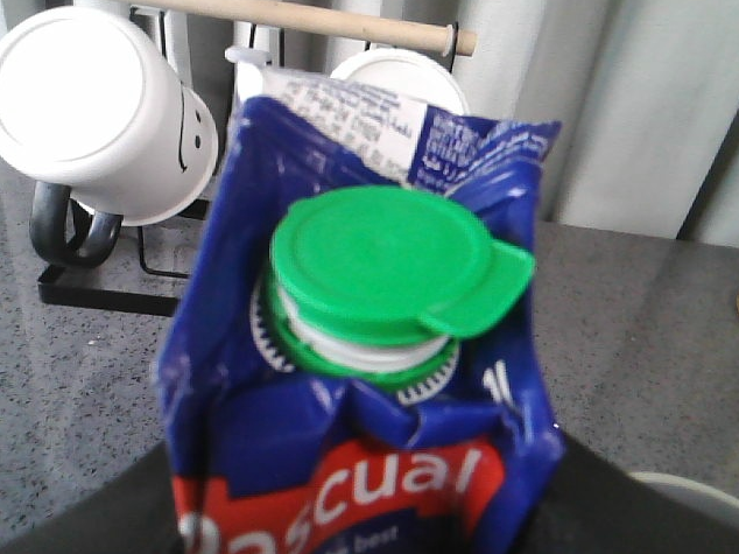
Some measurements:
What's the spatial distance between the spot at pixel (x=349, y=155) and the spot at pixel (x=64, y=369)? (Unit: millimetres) roughly 285 mm
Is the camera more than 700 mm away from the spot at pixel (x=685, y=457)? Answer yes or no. no
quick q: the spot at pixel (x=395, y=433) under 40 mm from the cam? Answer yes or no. no
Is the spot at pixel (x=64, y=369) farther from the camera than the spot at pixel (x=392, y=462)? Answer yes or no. yes
